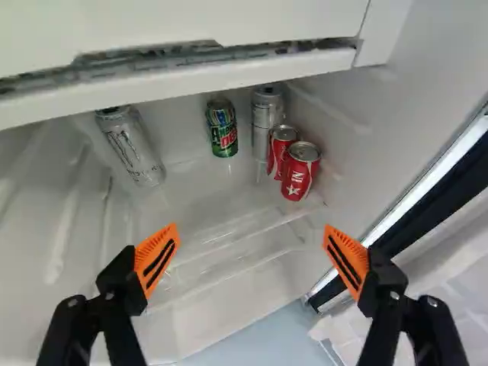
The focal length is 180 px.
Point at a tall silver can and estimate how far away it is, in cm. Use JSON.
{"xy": [266, 117], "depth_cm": 34.8}
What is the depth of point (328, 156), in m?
0.31
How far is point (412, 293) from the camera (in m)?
0.18
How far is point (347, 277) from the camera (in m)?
0.14
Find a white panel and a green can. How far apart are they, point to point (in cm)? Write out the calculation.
White panel: at (184, 80), depth ≈ 12.7 cm
Green can: at (222, 126), depth ≈ 38.3 cm
Offset in the image plane ≈ 6.0 cm
Depth offset = 38.3 - 12.7 = 25.6 cm
Straight-line distance = sqrt(offset in the image plane^2 + depth offset^2) = sqrt(6.0^2 + 25.6^2) = 26.3 cm
